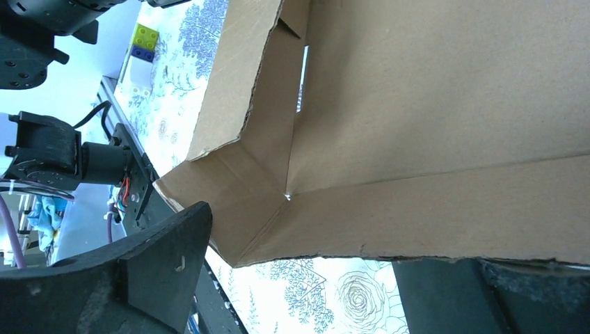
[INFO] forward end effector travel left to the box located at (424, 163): 31 mm.
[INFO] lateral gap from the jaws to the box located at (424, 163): Right 73 mm.
